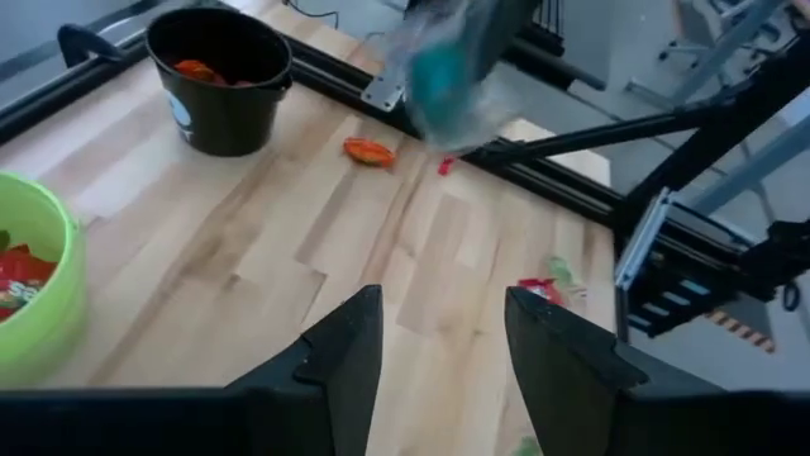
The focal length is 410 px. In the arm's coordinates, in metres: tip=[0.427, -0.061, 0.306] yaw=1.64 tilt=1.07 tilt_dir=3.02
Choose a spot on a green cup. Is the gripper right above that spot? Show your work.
Green cup: at (41, 331)
Where the gripper would land: below the image
Offset right in the image ≈ -0.184 m
Offset up in the image ≈ 0.060 m
Image right, in the arm's axes = (cos(yaw), sin(yaw)) = (cos(1.64), sin(1.64)) = (-0.069, 0.998)
Image up, in the arm's axes = (-sin(yaw), cos(yaw)) = (-0.998, -0.069)
Move = offset right × image right + offset up × image up = -0.184 × (-0.069, 0.998) + 0.060 × (-0.998, -0.069) = (-0.047, -0.188) m
Target = tip + move = (0.427, -0.061) + (-0.047, -0.188) = (0.380, -0.249) m
Distance to move = √((-0.047)² + (-0.188)²) = 0.194 m
Lined up (within 0.02 m)? 0.194 ≥ 0.02, so no
